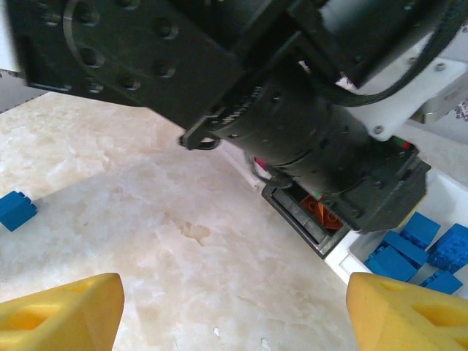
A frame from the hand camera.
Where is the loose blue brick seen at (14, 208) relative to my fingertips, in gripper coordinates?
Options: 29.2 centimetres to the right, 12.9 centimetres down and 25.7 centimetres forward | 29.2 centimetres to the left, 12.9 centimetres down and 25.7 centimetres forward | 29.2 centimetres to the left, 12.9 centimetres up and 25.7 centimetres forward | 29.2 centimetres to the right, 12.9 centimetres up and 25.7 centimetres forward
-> 29.2 centimetres to the left, 12.9 centimetres down and 25.7 centimetres forward
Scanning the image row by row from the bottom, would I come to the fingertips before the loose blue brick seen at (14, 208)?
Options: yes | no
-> yes
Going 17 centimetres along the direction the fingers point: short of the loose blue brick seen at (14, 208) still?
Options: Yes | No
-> Yes
